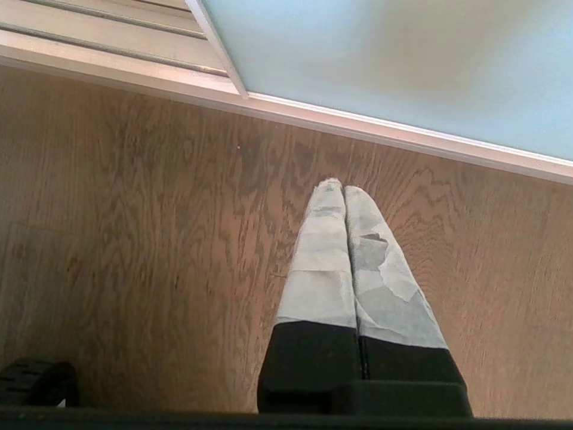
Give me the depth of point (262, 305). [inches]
~21.7 in
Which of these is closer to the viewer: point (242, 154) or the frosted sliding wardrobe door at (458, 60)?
The frosted sliding wardrobe door at (458, 60)
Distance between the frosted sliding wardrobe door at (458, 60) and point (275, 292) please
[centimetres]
~38.1 cm
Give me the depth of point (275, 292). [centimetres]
~55.0 cm
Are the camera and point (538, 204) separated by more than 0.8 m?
No
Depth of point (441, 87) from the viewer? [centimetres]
~32.7 cm
